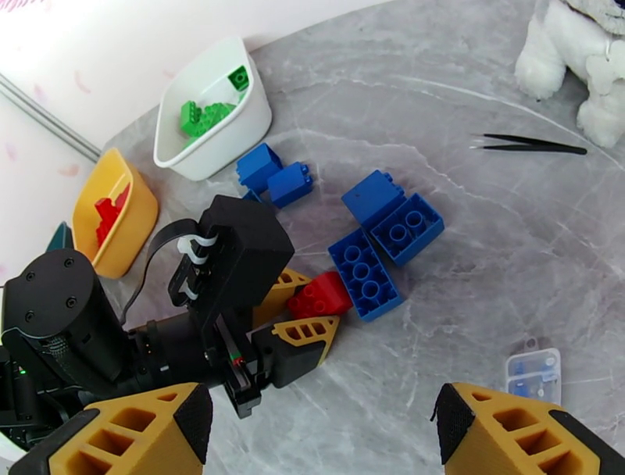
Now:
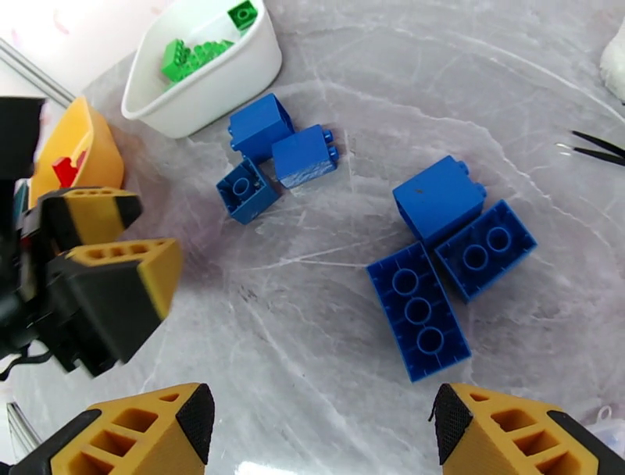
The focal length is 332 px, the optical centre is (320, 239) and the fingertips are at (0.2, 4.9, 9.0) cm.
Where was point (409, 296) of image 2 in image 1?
[355, 262]
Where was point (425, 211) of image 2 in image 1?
[362, 207]
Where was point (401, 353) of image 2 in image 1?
[352, 299]
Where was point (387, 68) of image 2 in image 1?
[346, 113]
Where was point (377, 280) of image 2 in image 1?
[335, 256]
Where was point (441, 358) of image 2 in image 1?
[380, 302]
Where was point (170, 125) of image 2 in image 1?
[193, 171]
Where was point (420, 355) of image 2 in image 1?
[365, 301]
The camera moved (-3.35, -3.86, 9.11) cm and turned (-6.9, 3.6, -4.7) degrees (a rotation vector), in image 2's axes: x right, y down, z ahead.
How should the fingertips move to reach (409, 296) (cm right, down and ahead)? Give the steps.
In image 1: (355, 262)
Lens distortion: small
Without the rotation = (355, 262) rotated by (6.9, -3.6, 4.7) degrees = (334, 224)
Disparity in x = 334 - 409 = -75 px
Pixels from centre = 334 - 320 = 14 px
Depth = (focal length * move right - pixels from centre * move ahead) / disparity = (332 * (-3.35) - 14 * 9.11) / (-75) = (-1112.2 - 127.54) / (-75) = -1239.74 / (-75) = 16.5 cm
Right of the camera ~ 4.6 cm
Down from the camera ~ 2.9 cm
From the fingertips = (right, down, depth) - fingertips = (4.6, 2.9, 16.5) - (0.2, 4.9, 9.0) = (4.4, -2.0, 7.5) cm
If I closed now, would that point be between the fingertips? no
